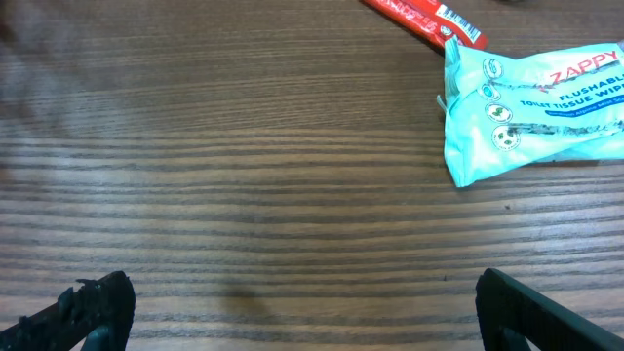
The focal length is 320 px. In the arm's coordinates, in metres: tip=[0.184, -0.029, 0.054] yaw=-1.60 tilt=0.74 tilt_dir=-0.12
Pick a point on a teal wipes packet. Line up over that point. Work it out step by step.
Teal wipes packet: pixel (533, 107)
Spot straight below the gripper: (298, 279)
Error right in the image ≈ 0.126 m
Error up in the image ≈ 0.092 m
Image right, in the arm's axes = (cos(yaw), sin(yaw)) = (cos(-1.60), sin(-1.60)) = (-0.029, -1.000)
Image up, in the arm's axes = (-sin(yaw), cos(yaw)) = (1.000, -0.029)
Move = error right × image right + error up × image up = 0.126 × (-0.029, -1.000) + 0.092 × (1.000, -0.029) = (0.088, -0.129) m
New position = tip + move = (0.184, -0.029) + (0.088, -0.129) = (0.272, -0.158) m
Distance to move = √(0.088² + (-0.129)²) = 0.156 m
Lined up already (within 0.02 m)? 0.156 ≥ 0.02, so no
